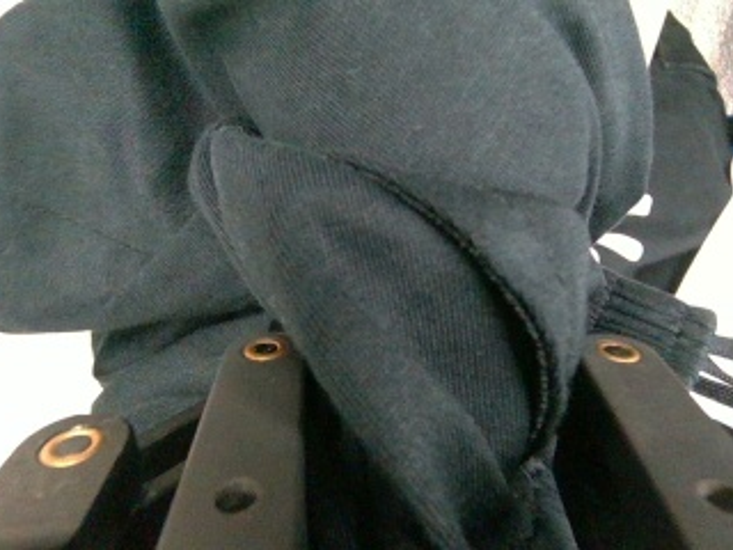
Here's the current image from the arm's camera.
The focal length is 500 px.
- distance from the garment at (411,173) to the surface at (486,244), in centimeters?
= 1.5
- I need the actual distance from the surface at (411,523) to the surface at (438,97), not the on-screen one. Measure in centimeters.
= 6.0
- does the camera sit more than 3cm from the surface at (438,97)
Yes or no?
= yes
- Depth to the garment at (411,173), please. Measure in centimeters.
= 7.2
